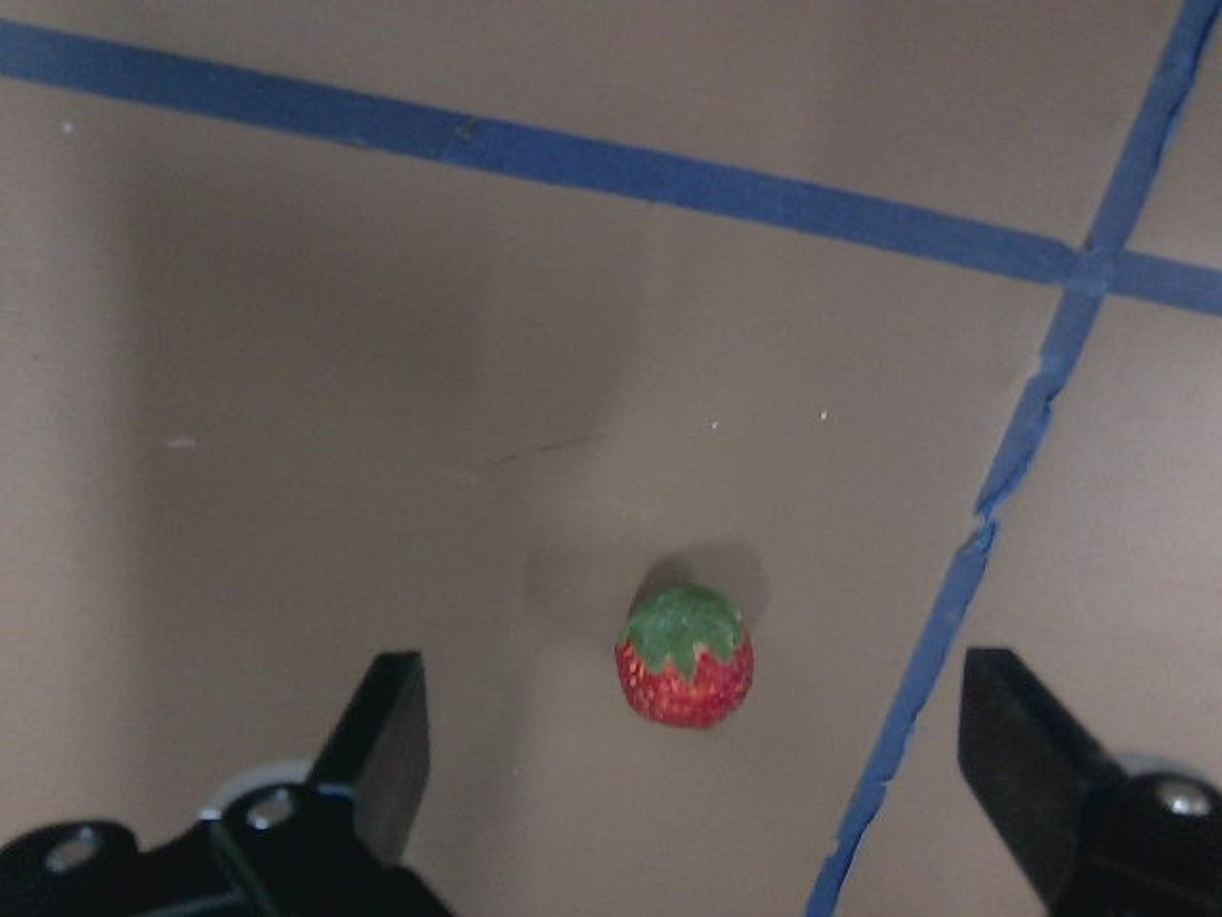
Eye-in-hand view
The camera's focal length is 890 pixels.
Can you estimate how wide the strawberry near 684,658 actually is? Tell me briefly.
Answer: A gripper closing on the strawberry near 684,658 needs an opening of about 31 millimeters.
